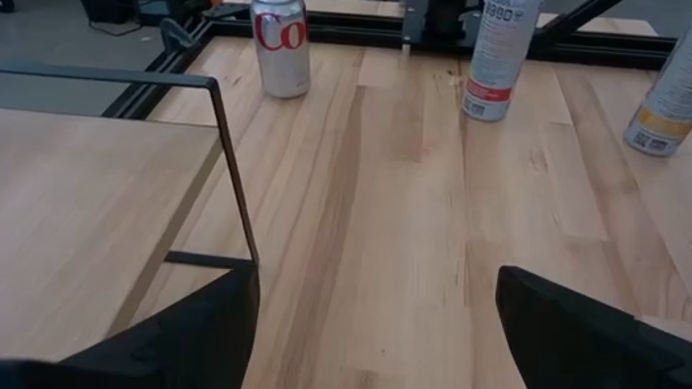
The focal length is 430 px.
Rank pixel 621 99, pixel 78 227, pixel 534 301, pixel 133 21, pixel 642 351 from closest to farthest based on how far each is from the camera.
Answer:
pixel 642 351, pixel 534 301, pixel 78 227, pixel 621 99, pixel 133 21

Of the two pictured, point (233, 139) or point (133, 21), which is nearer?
point (233, 139)

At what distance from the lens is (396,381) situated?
0.30 metres

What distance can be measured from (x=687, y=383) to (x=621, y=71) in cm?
70.9

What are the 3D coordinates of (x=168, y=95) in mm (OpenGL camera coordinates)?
(-237, 131, -576)

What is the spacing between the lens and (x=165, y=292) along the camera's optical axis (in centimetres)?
35.4

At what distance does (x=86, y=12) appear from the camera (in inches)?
112.12

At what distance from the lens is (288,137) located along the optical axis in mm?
506

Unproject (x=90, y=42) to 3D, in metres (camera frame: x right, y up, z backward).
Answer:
(-1.559, 0.922, -2.645)

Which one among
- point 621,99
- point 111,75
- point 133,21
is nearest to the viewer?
point 111,75

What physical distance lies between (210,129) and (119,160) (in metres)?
0.05

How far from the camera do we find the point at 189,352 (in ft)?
0.21

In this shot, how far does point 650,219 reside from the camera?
415 millimetres

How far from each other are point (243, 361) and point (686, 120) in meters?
0.54

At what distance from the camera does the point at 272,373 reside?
0.30 metres

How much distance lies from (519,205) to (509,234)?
0.144 feet

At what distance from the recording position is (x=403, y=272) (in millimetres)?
368

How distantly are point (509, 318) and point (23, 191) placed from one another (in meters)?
0.25

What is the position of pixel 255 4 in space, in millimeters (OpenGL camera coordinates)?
(-103, 215, -495)

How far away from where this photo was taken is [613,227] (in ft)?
1.34

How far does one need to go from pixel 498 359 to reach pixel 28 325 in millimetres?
290

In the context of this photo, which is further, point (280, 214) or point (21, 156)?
point (280, 214)

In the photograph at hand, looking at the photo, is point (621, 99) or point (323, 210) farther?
point (621, 99)
